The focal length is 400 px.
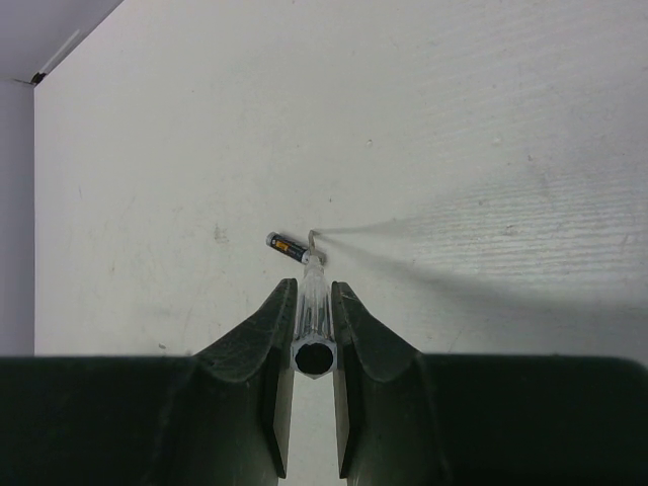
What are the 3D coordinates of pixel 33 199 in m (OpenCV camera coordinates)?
(-0.482, -0.070, 0.660)

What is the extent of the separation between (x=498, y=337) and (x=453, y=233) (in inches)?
1.93

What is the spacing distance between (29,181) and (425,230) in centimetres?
71.7

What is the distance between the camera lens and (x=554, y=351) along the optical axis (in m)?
0.155

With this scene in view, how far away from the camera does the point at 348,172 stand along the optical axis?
22.1 cm

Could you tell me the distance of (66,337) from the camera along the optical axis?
20.04 inches

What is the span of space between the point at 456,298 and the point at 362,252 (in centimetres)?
5.5

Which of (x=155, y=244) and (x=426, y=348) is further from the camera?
(x=155, y=244)

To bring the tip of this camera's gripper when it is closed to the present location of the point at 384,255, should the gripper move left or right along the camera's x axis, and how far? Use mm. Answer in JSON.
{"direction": "right", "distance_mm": 35}

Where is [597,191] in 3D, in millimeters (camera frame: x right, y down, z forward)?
(102, -18, 146)

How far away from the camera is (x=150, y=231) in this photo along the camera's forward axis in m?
0.368

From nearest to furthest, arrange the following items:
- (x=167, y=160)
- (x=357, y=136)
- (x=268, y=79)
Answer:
(x=357, y=136) < (x=268, y=79) < (x=167, y=160)

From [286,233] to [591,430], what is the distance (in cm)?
22.7

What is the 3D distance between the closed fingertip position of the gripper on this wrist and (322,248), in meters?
0.084

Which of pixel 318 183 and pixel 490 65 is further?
pixel 318 183

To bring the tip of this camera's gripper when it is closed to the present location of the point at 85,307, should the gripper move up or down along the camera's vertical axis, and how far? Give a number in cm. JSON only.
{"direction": "down", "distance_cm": 5.9}

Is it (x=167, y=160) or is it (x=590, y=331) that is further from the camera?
(x=167, y=160)

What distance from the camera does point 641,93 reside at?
0.139 meters

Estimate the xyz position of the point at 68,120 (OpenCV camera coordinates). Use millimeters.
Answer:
(-334, -159, 519)

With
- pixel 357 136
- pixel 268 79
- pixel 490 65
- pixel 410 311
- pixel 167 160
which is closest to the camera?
pixel 490 65

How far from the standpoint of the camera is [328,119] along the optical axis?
0.231 m

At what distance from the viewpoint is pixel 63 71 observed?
537 millimetres

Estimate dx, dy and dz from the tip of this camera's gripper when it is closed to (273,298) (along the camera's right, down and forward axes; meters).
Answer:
(-0.012, -0.001, -0.026)

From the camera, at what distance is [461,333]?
0.587ft

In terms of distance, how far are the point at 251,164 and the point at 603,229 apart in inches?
8.11

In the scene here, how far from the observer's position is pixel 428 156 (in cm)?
19.1

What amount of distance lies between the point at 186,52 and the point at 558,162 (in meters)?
0.301
